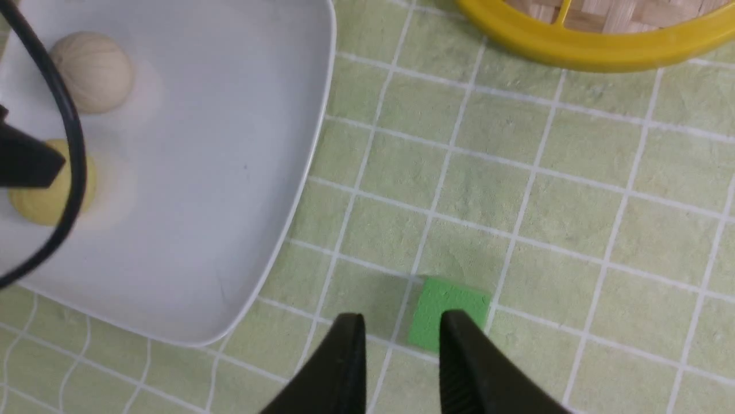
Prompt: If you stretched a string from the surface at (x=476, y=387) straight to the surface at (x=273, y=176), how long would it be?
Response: Around 259mm.

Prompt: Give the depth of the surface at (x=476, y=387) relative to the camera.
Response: Around 83mm.

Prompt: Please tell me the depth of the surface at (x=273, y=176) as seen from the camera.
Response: Around 323mm.

